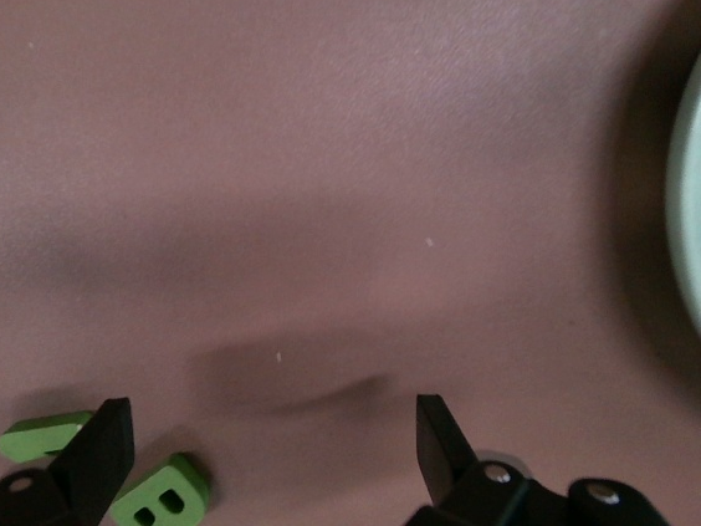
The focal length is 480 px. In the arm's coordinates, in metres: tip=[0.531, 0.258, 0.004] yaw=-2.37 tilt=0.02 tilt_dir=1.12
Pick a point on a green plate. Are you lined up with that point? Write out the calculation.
Green plate: pixel (682, 195)
Going straight down, the gripper lands at: (276, 393)
Gap right in the image ≈ 0.119 m
Gap up in the image ≈ 0.070 m
Image right, in the arm's axes = (cos(yaw), sin(yaw)) = (cos(-2.37), sin(-2.37)) = (-0.717, -0.697)
Image up, in the arm's axes = (-sin(yaw), cos(yaw)) = (0.697, -0.717)
Move = gap right × image right + gap up × image up = 0.119 × (-0.717, -0.697) + 0.070 × (0.697, -0.717) = (-0.037, -0.133) m
New position = tip + move = (0.531, 0.258) + (-0.037, -0.133) = (0.494, 0.125) m
Distance to move = √((-0.037)² + (-0.133)²) = 0.138 m
Lined up (within 0.02 m)? 0.138 ≥ 0.02, so no
